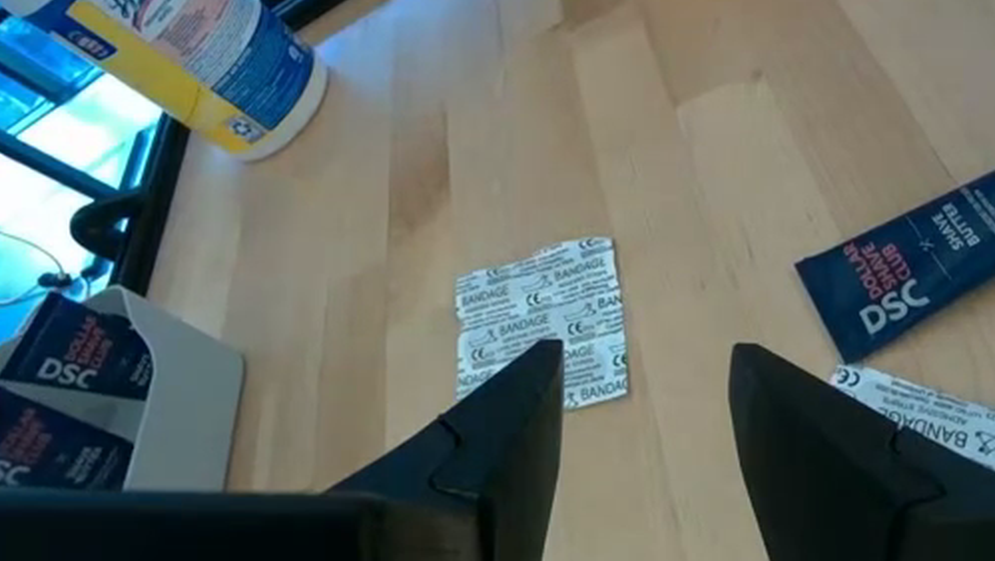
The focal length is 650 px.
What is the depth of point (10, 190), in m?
2.979
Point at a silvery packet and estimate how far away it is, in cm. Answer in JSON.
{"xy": [543, 314], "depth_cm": 31.2}
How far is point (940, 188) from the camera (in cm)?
25.2
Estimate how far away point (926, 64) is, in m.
0.279
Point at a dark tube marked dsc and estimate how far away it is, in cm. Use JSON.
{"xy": [960, 250], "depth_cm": 21.9}
